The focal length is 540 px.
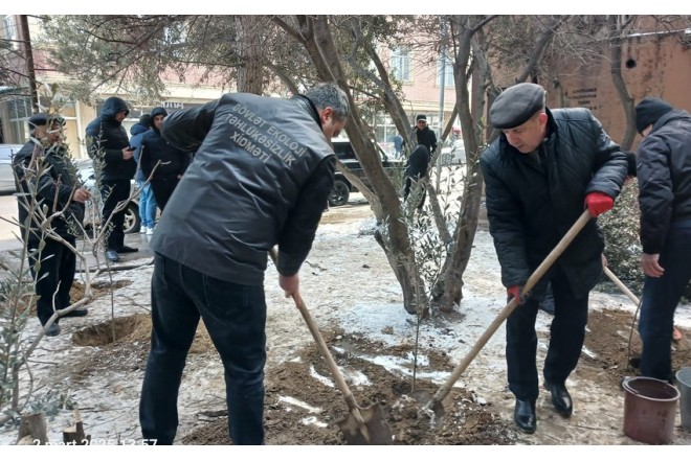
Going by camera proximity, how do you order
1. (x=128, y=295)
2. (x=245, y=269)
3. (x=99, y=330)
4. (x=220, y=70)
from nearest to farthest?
(x=245, y=269) < (x=99, y=330) < (x=128, y=295) < (x=220, y=70)

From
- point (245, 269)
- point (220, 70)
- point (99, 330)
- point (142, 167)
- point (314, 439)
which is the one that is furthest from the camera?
point (220, 70)

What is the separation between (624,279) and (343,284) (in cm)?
266

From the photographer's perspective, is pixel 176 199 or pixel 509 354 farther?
pixel 509 354

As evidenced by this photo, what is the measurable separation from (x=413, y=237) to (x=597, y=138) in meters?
1.22

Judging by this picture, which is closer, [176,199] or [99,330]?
[176,199]

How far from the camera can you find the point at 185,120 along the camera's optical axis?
2.53 meters

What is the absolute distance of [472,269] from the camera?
5.66 m

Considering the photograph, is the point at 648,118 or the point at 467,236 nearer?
the point at 648,118

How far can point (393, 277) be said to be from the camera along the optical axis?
5.46 m

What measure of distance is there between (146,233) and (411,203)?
6063 millimetres

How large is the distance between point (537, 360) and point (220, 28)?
18.6 feet

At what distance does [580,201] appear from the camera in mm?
2559

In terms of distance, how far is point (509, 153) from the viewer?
258cm

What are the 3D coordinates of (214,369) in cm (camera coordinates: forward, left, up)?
(341, 84, -89)

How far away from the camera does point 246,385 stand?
7.28 feet

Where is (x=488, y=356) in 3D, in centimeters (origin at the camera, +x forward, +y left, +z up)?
(354, -94, -84)

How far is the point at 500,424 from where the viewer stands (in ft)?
9.01

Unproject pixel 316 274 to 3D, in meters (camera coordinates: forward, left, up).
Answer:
(5.57, 0.30, -0.46)

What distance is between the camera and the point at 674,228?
9.51ft

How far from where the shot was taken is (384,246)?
13.2 ft

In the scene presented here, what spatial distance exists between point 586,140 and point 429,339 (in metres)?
1.84

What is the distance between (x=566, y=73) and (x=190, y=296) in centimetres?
857
